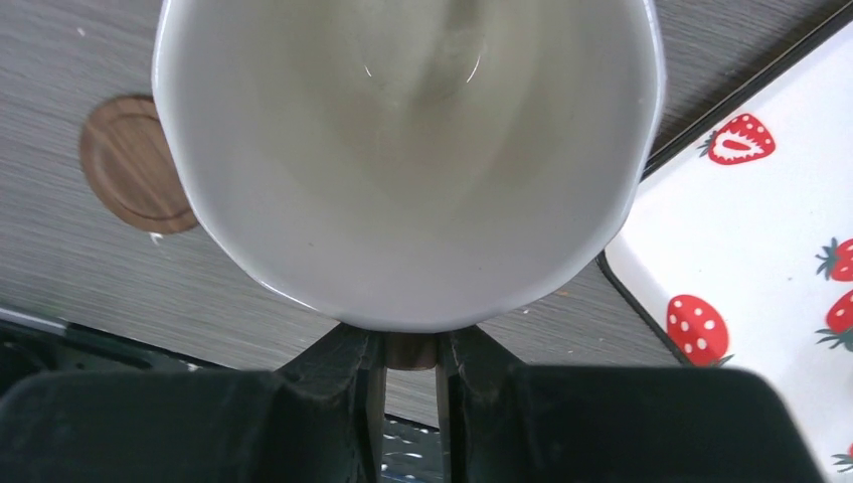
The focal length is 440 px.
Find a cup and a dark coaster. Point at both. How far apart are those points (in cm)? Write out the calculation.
Cup: at (403, 196), depth ≈ 11.5 cm
Dark coaster: at (126, 156), depth ≈ 27.7 cm
Gap in the image plane ≈ 19.0 cm
Depth gap = 27.7 - 11.5 = 16.2 cm
Straight-line distance = sqrt(gap in the image plane^2 + depth gap^2) = sqrt(19.0^2 + 16.2^2) = 25.0 cm
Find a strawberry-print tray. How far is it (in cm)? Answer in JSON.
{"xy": [726, 259], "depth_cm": 28.6}
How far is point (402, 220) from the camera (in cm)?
10.9
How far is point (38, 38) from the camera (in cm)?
25.7
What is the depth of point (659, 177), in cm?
26.6
